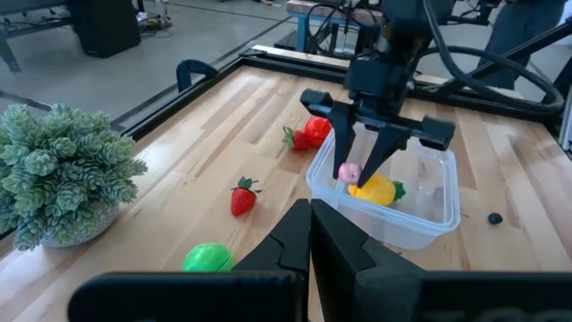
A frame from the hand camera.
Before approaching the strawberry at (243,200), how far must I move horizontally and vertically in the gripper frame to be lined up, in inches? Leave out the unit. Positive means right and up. [-2.7, -4.4]
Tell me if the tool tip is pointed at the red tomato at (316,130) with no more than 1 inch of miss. No.
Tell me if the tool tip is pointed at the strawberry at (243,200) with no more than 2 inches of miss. No.
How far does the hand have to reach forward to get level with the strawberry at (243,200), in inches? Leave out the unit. 9.1
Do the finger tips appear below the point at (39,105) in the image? Yes.
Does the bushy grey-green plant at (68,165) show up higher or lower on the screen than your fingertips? Higher.
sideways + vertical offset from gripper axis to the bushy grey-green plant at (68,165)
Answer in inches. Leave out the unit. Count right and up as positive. [-8.2, -1.3]
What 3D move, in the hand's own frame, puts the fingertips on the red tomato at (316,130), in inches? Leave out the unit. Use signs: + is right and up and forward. [1.4, -2.2, 14.9]
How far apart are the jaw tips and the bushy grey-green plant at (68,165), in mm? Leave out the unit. 255
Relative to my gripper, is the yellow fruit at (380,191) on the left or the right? right
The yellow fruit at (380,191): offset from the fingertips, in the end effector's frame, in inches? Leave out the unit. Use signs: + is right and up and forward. [4.1, -4.0, 9.2]
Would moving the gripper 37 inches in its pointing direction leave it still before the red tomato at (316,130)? No.
